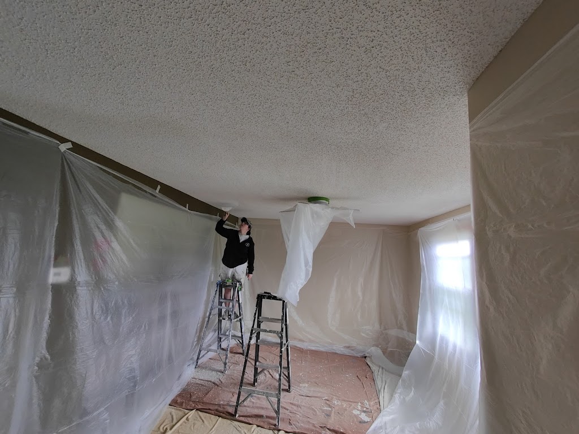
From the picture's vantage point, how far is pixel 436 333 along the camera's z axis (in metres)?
2.34

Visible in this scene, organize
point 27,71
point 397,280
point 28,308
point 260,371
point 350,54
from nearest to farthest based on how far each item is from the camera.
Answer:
point 350,54, point 27,71, point 28,308, point 260,371, point 397,280

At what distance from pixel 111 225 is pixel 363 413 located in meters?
2.45

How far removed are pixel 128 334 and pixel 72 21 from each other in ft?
5.34

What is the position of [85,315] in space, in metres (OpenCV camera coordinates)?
(-1.05, 0.50, 1.27)

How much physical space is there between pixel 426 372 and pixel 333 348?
140 centimetres

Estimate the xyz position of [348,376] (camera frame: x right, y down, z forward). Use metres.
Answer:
(0.66, 1.80, 2.81)

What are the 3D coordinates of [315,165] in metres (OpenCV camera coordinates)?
(0.16, -0.31, 1.50)

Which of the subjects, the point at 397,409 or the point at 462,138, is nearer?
the point at 462,138

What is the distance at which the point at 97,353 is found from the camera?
4.42ft

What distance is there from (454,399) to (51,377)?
2.45 meters

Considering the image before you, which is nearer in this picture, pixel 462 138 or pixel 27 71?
pixel 27 71

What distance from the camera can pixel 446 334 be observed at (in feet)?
7.07

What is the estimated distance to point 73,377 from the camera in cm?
122

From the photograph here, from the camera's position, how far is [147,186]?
1.75 meters

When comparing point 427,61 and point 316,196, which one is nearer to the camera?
point 427,61

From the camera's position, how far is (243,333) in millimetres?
3150

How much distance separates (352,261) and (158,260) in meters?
2.64

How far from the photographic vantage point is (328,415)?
210 cm

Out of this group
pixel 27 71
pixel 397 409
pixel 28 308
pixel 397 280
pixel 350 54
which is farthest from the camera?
pixel 397 280

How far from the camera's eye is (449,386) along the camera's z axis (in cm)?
191

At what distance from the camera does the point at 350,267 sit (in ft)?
12.1

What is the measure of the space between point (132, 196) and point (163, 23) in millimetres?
1292
